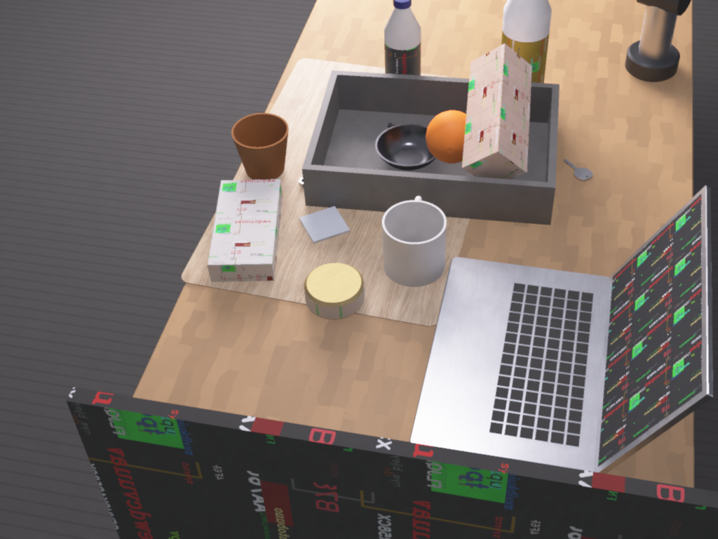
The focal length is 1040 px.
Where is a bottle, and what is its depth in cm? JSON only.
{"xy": [402, 41], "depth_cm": 169.8}
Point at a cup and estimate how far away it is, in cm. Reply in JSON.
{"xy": [259, 136], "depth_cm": 168.9}
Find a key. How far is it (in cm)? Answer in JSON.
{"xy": [580, 172], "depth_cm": 165.5}
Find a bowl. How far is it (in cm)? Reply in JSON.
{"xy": [404, 147], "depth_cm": 170.8}
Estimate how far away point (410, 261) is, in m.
1.46
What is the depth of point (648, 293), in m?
1.33
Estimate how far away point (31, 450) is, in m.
2.05
